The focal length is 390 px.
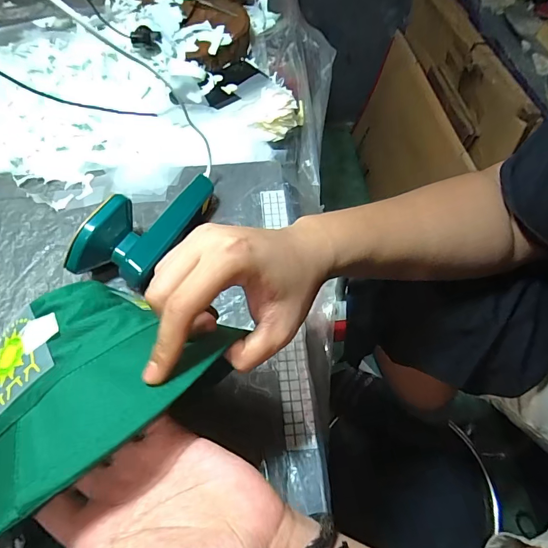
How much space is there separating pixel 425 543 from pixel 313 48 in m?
0.844

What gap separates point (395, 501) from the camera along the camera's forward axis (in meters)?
0.693

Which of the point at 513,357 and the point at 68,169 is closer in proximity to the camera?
the point at 513,357

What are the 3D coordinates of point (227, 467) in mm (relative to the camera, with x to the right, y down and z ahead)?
(-27, 110, 224)

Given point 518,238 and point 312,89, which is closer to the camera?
point 518,238

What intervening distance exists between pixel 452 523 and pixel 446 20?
1435 mm

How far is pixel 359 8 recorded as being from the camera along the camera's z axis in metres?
1.494

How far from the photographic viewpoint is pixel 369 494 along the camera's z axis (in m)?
0.702

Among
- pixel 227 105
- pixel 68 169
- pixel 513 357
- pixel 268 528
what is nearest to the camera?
pixel 268 528

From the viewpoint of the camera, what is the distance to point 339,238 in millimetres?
292

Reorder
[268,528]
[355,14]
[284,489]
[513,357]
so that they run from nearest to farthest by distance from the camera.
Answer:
[268,528], [284,489], [513,357], [355,14]

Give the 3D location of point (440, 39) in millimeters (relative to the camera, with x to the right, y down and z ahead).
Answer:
(557, -788, 1301)

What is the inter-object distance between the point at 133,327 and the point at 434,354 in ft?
1.037

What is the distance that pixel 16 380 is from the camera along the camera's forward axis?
0.238 m

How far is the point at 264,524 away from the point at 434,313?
0.928 feet

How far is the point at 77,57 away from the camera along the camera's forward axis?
0.584m

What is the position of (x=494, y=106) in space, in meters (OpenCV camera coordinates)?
(0.607, -0.464, 1.080)

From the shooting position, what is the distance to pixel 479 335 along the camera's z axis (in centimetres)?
39.2

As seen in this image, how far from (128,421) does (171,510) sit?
0.181 ft

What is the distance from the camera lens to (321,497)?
12.90 inches

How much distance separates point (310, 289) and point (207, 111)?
44.6 centimetres

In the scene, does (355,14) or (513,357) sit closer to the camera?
(513,357)

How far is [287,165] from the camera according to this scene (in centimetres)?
58.1
